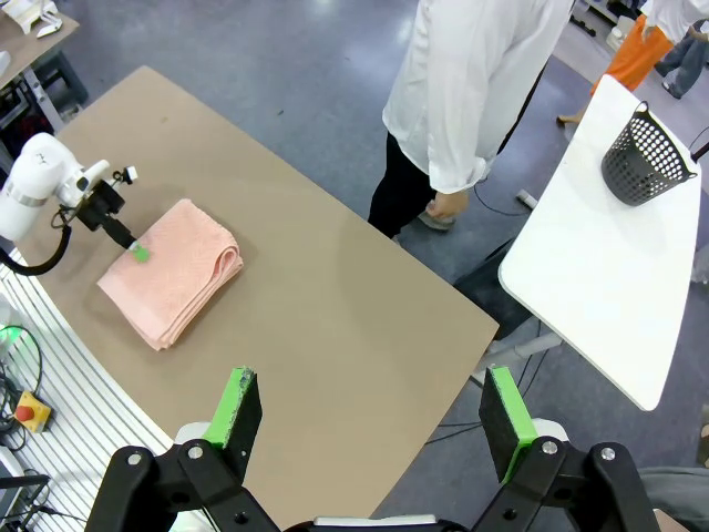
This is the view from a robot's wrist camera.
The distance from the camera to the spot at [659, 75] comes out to 289 cm.
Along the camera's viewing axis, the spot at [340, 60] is 226 cm out.
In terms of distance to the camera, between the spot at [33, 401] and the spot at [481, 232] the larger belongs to the spot at [481, 232].
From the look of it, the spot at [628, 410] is 169 cm from the camera.
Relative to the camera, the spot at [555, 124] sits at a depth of 234 cm.
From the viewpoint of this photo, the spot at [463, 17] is 56 cm away.
